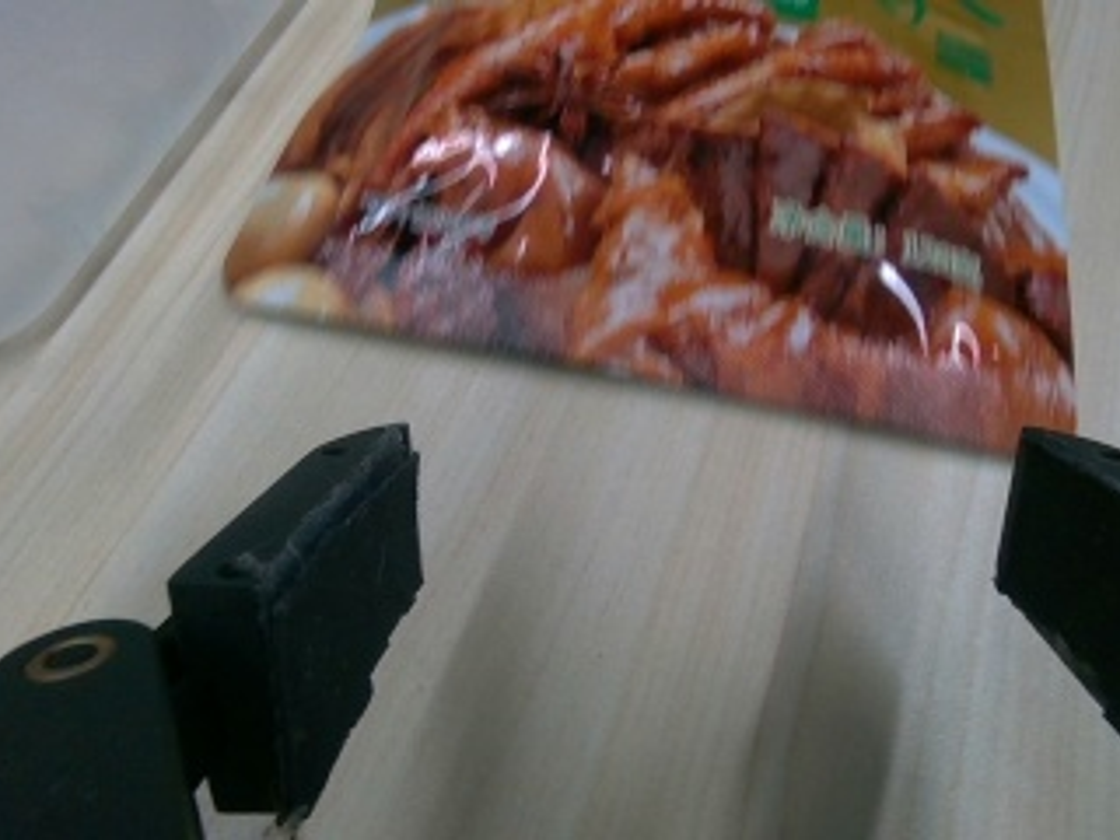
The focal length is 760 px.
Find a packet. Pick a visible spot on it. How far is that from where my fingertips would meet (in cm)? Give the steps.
Where the fingertips would meet: pixel (709, 470), depth ≈ 11.4 cm
Packet: pixel (677, 194), depth ≈ 16.0 cm
Forward = object depth − fingertip depth = 16.0 − 11.4 = 4.6 cm
Right of the fingertips ≈ -0.3 cm
Down from the fingertips ≈ -5.5 cm
Total distance = √(forward² + right² + down²) = √(4.6² + (-0.3)² + (-5.5)²) = 7.2 cm
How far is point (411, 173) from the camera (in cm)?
15.7
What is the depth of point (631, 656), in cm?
12.0
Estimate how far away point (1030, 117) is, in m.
0.180
